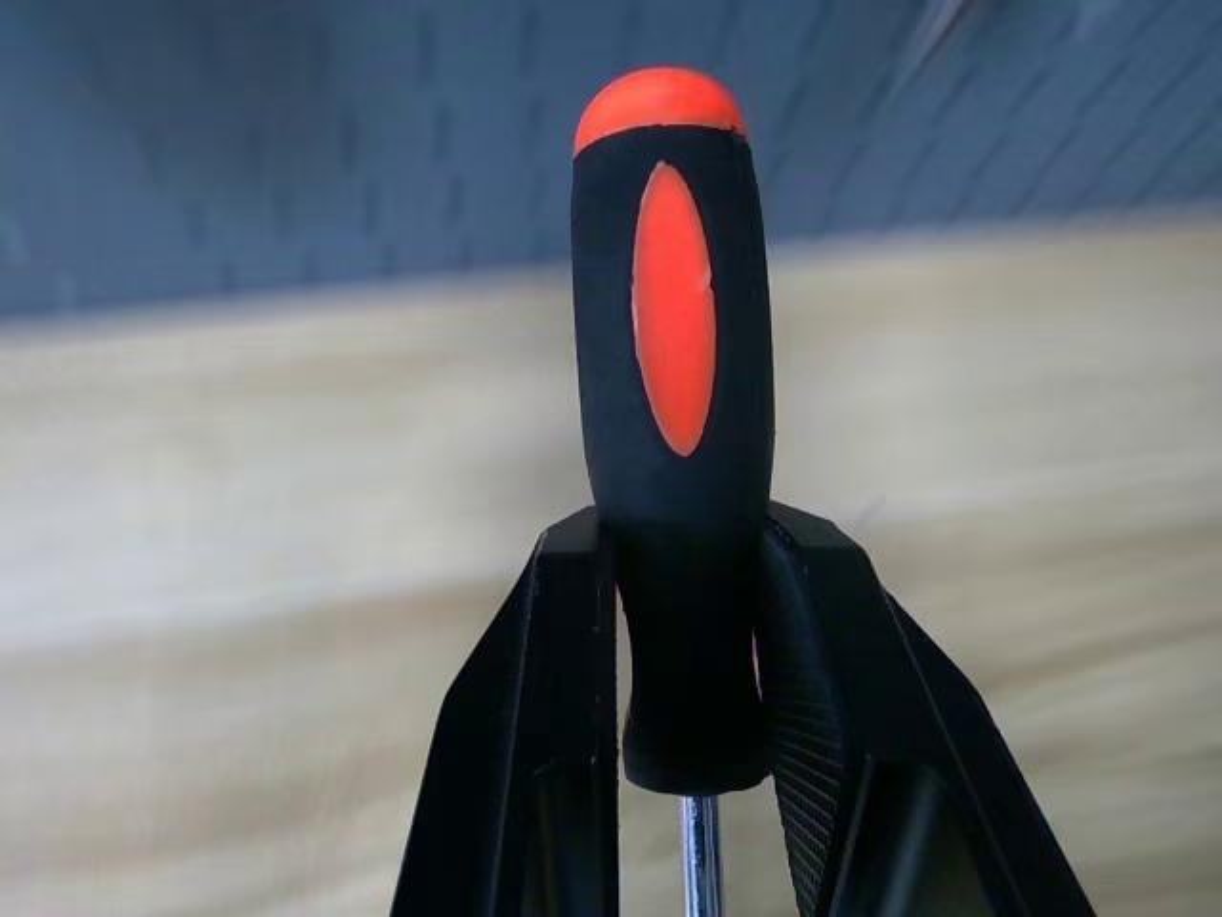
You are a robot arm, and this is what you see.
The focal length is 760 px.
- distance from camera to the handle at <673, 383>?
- 8.6 cm
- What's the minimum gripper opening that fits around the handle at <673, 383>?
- 2.2 cm
